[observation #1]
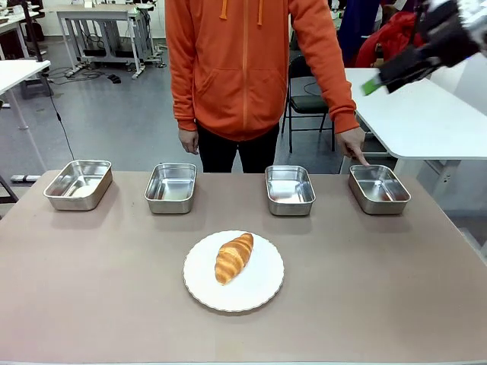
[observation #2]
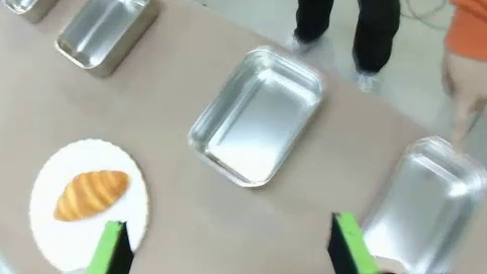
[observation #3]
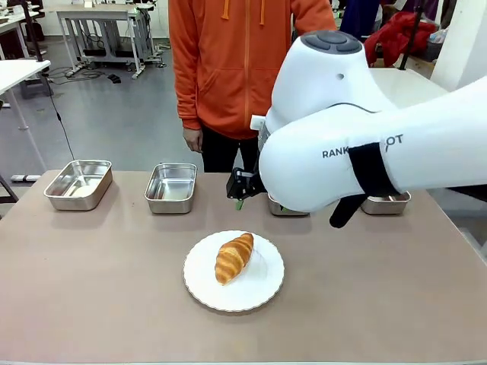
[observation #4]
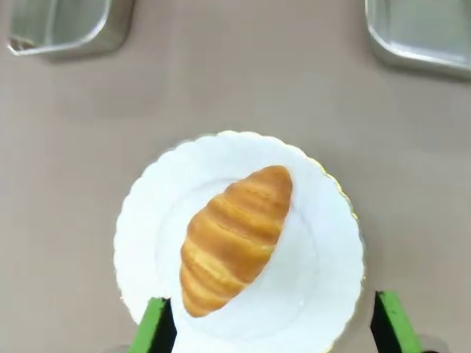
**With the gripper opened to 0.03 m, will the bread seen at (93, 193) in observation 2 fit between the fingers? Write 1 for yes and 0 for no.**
0

